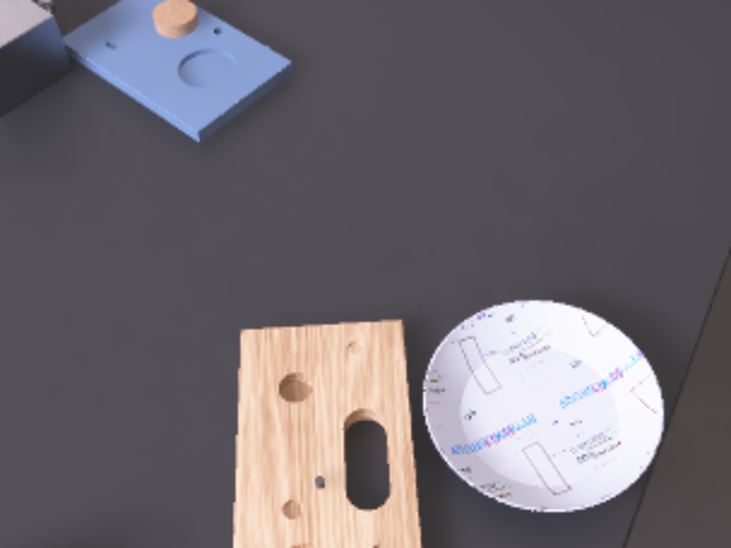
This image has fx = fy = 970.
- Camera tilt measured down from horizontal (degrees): 53 deg
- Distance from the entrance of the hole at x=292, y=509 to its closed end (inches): 0.2 inches
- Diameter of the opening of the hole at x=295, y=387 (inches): 0.9 inches
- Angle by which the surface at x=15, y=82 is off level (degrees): 90 deg
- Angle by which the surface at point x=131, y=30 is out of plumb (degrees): 90 deg
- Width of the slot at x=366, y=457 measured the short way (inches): 1.0 inches
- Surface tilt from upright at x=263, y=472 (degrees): 90 deg
